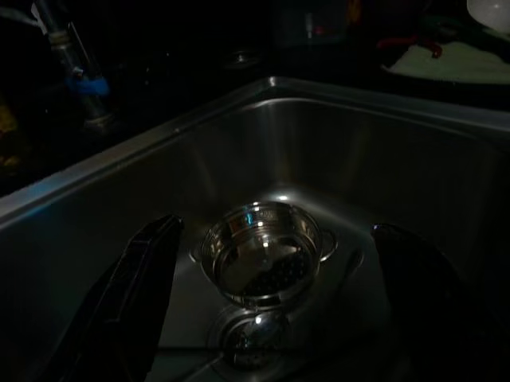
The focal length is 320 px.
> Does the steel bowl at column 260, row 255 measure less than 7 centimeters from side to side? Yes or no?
No.
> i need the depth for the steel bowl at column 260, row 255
48.0 centimeters.
